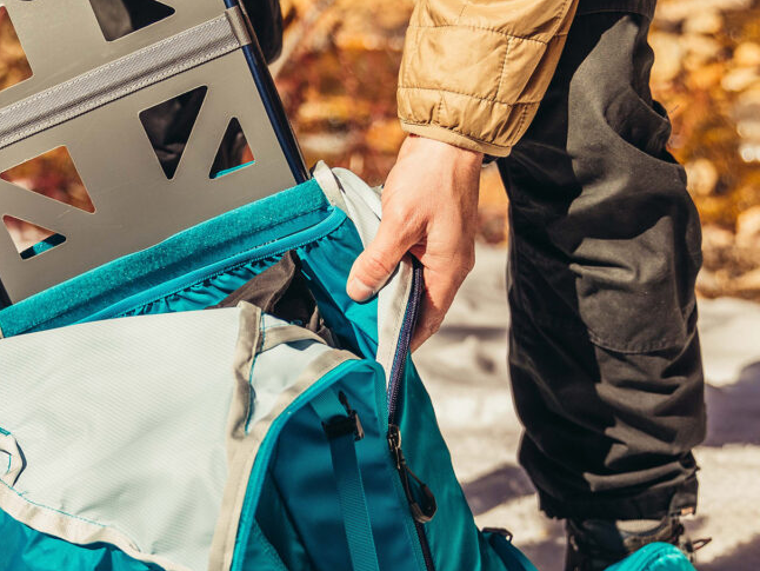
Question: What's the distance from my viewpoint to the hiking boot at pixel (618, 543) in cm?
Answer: 112.4

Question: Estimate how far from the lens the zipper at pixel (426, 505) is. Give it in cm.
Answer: 85.9

